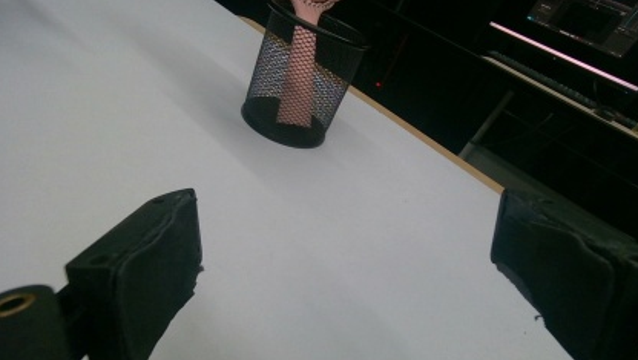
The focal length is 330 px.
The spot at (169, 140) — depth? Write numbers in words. Two hundred thirty-two millimetres.
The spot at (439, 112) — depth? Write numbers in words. One thousand six hundred eighty-one millimetres.
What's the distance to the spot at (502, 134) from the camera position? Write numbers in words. One thousand five hundred sixty-eight millimetres.
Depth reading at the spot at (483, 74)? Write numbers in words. One thousand twenty-six millimetres.
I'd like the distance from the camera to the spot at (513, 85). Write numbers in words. Nine hundred ninety-two millimetres.
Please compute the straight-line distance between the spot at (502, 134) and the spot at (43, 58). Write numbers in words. One thousand seven hundred three millimetres.
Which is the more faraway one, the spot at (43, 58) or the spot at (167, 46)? The spot at (167, 46).
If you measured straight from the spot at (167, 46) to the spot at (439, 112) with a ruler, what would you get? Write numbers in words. One thousand five hundred forty-two millimetres.
